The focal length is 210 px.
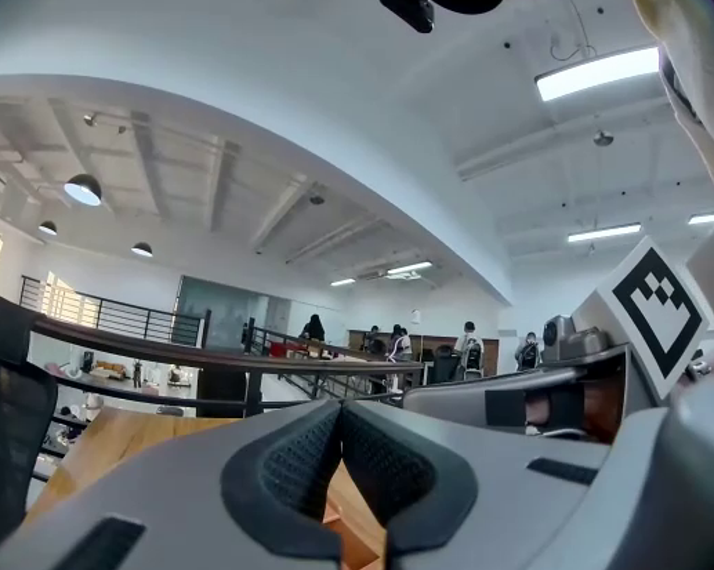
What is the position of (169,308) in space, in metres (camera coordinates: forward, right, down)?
(5.472, -6.313, 0.694)

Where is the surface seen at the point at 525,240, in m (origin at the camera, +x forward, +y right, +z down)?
(4.806, 4.520, -1.244)

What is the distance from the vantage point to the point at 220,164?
3838mm

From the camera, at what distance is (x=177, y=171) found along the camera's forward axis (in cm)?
382.3

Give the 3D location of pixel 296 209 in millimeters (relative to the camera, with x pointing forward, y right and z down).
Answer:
(5398, -1626, -2089)

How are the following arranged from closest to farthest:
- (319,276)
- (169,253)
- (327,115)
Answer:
1. (327,115)
2. (169,253)
3. (319,276)

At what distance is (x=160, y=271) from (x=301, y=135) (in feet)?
24.026

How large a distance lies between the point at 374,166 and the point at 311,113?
29.97 inches

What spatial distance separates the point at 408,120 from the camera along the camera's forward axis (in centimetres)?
256.8

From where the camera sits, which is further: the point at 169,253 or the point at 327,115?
the point at 169,253

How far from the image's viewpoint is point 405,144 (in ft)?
8.086

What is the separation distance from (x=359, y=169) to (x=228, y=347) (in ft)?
24.925

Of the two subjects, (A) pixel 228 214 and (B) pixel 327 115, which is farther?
(A) pixel 228 214

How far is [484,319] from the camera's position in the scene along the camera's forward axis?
18.659 feet

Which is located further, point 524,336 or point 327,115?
point 524,336

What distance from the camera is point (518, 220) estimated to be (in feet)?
13.719

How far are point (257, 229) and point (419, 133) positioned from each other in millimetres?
5712

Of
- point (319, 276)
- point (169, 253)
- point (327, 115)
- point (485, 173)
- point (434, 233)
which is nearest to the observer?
point (327, 115)

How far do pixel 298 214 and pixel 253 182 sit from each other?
4.916 ft

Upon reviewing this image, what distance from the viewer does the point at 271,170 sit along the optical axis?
164.34 inches

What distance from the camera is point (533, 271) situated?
499.8cm

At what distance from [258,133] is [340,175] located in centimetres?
70.7

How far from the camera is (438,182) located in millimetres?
2900
